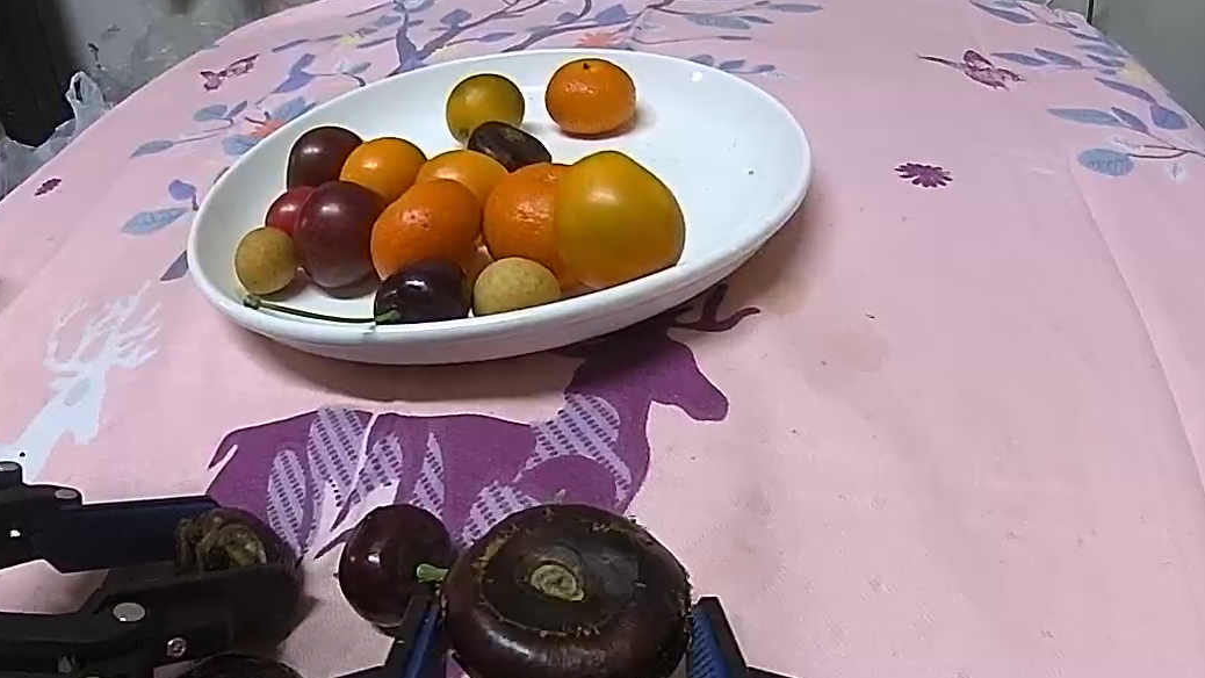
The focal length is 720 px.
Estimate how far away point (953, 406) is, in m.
0.19
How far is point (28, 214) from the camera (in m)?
0.41
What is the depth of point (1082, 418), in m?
0.17
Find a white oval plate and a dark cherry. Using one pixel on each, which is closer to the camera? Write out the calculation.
White oval plate: at (721, 141), depth ≈ 30.3 cm
Dark cherry: at (398, 539), depth ≈ 16.0 cm
Compare the depths: 16.0 < 30.3
Answer: dark cherry
